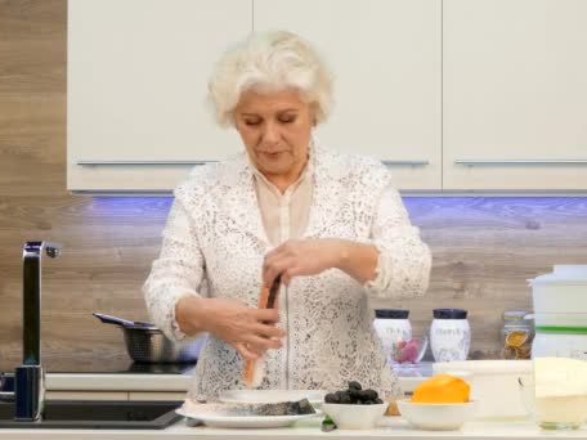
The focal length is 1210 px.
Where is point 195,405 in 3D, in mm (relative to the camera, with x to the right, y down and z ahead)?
(-170, 322, 2106)

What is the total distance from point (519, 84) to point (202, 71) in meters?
0.94

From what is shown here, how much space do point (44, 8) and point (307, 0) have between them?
976mm

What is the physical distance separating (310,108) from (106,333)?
67.4 inches

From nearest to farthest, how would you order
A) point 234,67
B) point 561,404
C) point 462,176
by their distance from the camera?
point 561,404
point 234,67
point 462,176

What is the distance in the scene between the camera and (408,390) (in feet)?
10.9

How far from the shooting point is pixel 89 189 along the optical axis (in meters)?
3.67

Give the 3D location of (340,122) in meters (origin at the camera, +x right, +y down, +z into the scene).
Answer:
(0.14, -0.29, 3.59)

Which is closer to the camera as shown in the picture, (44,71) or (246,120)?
(246,120)

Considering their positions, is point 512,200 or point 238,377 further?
point 512,200

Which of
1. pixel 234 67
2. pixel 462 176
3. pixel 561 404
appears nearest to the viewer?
pixel 561 404

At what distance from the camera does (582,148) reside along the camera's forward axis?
3.53 metres

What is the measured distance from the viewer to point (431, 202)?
3.93 m

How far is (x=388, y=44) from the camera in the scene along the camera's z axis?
3569 millimetres

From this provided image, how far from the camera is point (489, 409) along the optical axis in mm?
2105

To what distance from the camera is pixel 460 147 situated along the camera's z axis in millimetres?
3559

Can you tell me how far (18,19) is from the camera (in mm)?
4059

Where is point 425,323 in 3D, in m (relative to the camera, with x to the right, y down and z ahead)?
(0.43, 0.34, 3.94)

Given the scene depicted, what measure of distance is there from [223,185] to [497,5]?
1.31 metres

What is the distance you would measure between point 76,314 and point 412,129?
4.29ft

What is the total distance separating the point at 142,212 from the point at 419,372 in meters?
1.13

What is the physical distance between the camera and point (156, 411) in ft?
7.69

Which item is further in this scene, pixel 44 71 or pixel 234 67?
pixel 44 71
